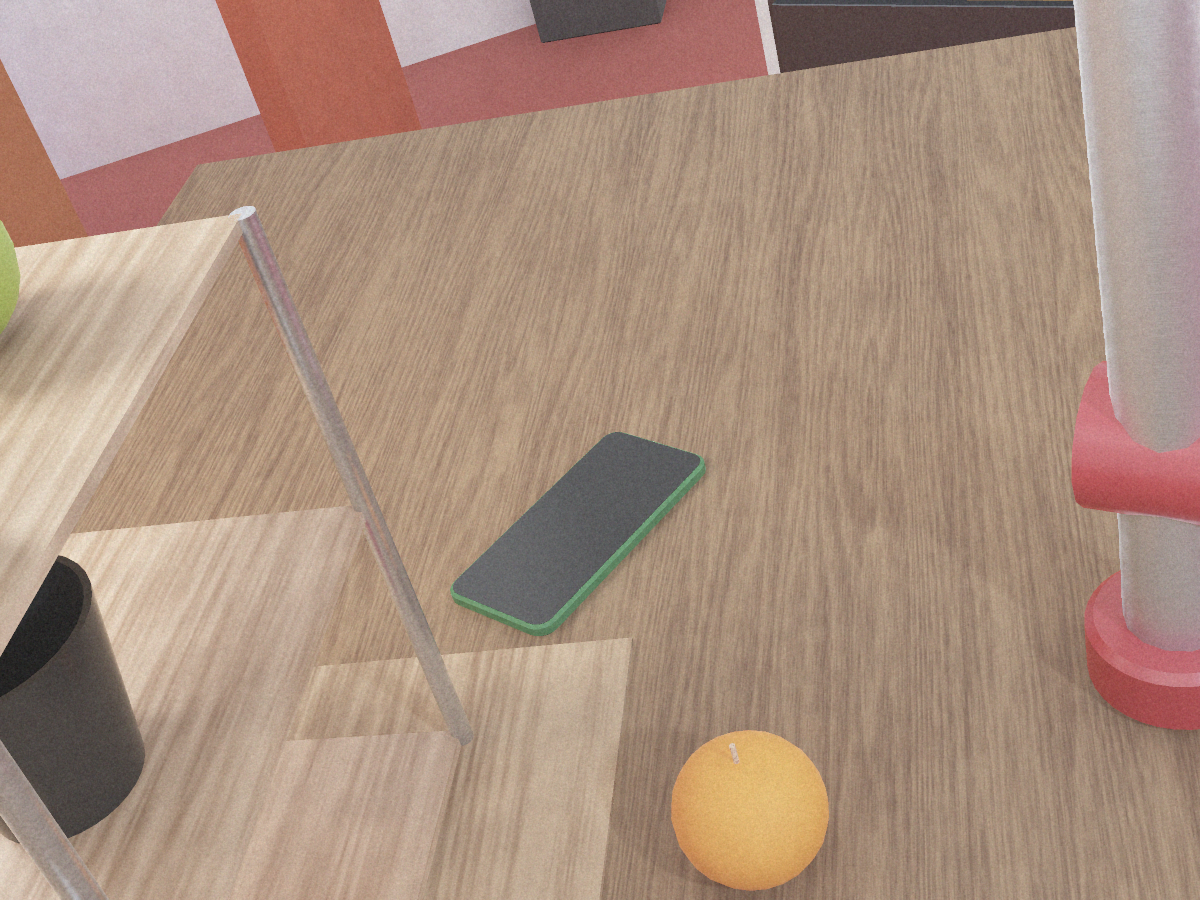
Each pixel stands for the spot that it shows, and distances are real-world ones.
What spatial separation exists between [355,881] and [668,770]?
0.15 meters

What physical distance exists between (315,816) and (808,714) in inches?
9.45

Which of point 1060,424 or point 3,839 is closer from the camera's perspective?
point 3,839

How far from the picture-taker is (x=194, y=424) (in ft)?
3.54

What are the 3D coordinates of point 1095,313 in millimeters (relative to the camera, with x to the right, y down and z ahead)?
(293, -81, 942)

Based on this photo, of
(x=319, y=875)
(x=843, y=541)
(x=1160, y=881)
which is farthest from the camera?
(x=843, y=541)

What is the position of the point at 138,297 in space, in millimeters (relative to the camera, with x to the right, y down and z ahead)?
(-166, -55, 574)

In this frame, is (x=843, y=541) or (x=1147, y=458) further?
(x=843, y=541)

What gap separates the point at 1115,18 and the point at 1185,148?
2.13 inches

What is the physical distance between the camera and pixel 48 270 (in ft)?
2.00

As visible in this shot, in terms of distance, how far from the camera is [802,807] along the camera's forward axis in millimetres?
649

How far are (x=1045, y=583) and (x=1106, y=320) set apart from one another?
220mm

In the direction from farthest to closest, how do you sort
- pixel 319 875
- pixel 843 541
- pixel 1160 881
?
1. pixel 843 541
2. pixel 319 875
3. pixel 1160 881

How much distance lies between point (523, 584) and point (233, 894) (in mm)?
222

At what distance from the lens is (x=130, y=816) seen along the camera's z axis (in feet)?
1.90

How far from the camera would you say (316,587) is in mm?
658

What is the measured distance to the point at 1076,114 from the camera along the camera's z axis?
1130 mm

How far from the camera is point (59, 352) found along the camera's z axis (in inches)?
21.84

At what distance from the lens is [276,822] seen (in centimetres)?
76.4

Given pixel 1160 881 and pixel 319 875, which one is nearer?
pixel 1160 881

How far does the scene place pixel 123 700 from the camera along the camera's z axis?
581 mm

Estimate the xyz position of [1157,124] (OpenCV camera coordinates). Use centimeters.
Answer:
(18.1, -10.6, 51.7)

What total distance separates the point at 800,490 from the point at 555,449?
16.2cm
